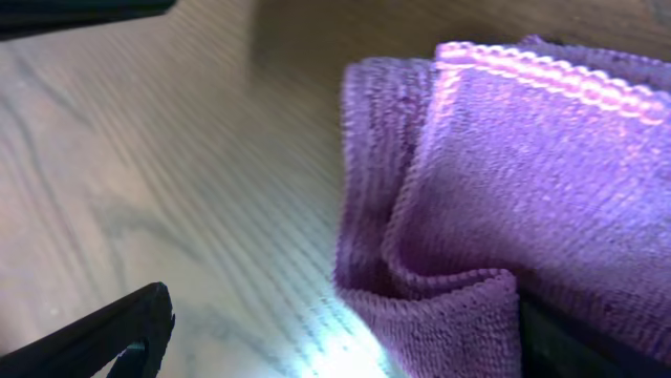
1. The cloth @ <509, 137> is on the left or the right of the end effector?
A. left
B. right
B.
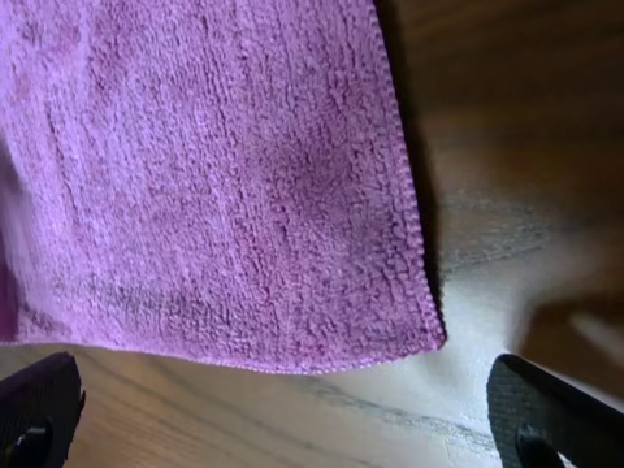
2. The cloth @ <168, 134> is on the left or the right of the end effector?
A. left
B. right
A.
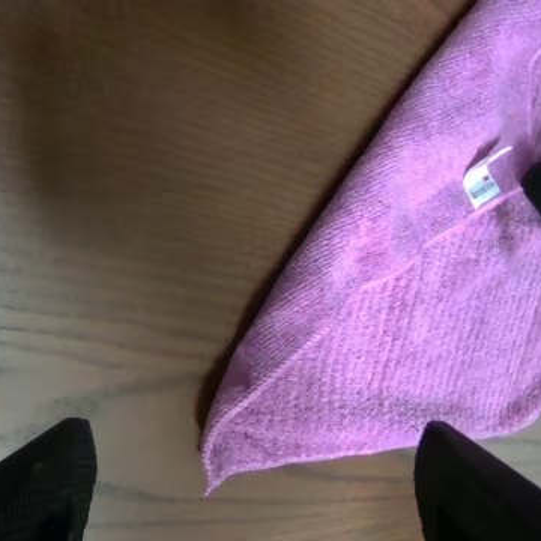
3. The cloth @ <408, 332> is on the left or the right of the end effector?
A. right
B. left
A.
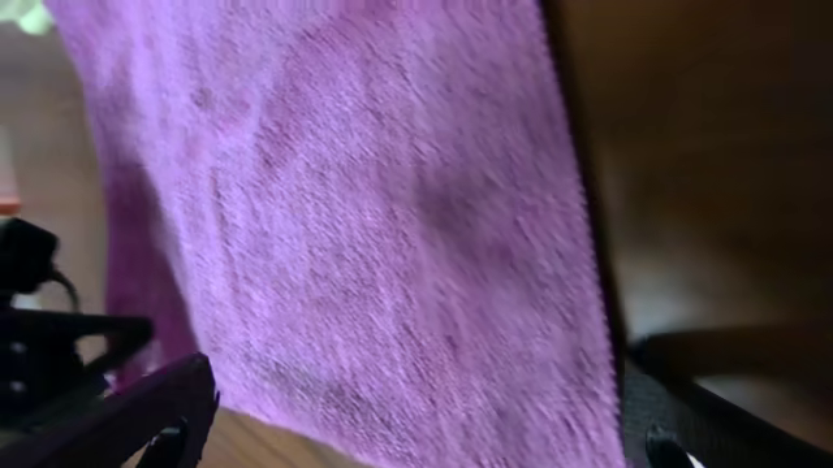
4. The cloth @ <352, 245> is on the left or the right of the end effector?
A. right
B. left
B.
